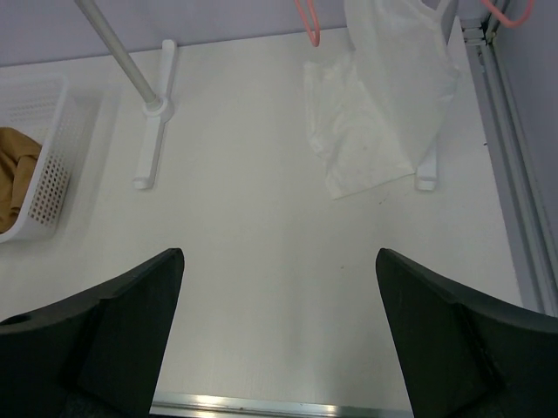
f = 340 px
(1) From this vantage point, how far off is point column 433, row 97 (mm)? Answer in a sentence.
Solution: Along the camera's viewing axis, point column 433, row 97 is 428 mm out.
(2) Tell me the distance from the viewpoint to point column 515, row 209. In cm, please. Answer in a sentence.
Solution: The distance from the camera to point column 515, row 209 is 52.3 cm.
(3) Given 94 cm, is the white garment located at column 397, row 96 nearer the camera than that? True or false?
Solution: True.
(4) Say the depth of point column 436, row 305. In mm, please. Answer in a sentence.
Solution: Seen from the camera, point column 436, row 305 lies at a depth of 94 mm.
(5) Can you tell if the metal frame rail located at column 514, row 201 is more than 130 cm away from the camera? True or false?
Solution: False.
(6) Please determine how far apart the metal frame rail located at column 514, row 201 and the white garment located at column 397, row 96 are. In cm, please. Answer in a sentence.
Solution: The distance separating the metal frame rail located at column 514, row 201 and the white garment located at column 397, row 96 is roughly 24.7 cm.
